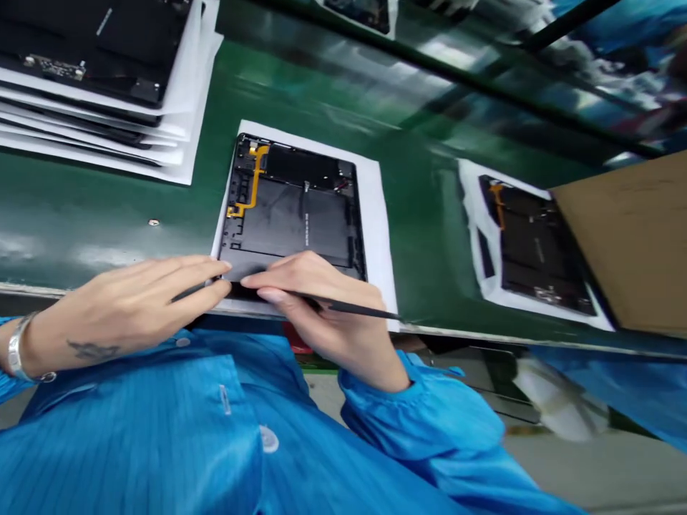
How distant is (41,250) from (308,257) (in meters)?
0.198

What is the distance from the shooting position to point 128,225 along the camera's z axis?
0.432 ft

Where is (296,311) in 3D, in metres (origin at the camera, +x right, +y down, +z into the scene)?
(-0.026, 0.048, 0.163)

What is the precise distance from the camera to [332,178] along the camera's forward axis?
0.308 metres

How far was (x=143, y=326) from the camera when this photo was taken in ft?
0.289

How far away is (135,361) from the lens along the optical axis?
0.444 feet

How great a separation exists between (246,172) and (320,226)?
0.110 m

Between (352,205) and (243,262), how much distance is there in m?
0.171

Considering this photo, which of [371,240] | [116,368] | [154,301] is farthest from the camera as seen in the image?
[371,240]

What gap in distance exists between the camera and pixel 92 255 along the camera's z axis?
10.7 centimetres

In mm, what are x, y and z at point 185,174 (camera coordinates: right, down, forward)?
(-125, -104, 173)

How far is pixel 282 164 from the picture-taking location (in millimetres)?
263

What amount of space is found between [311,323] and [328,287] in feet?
0.117

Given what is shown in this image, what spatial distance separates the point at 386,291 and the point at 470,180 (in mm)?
304

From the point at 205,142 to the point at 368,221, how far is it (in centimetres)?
21.5

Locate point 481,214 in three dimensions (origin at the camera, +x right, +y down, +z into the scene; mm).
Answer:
(159, -78, 461)

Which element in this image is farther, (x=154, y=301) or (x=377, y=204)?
(x=377, y=204)

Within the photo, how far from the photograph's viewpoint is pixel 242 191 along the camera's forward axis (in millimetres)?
218

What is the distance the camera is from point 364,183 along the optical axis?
13.07 inches

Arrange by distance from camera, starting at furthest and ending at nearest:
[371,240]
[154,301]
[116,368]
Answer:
[371,240] > [116,368] > [154,301]

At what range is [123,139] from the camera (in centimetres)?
12.1

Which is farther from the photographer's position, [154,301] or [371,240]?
[371,240]
